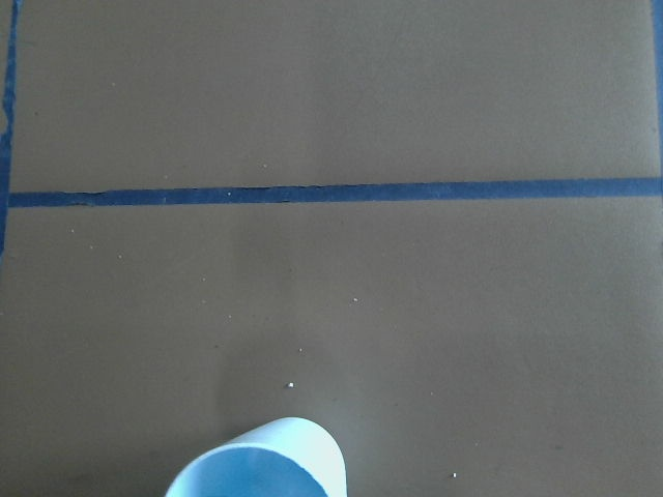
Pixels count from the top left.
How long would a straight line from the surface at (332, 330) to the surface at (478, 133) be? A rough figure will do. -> 0.14 m
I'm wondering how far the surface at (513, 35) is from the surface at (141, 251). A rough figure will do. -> 0.25 m
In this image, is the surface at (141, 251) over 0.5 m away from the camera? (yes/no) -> no
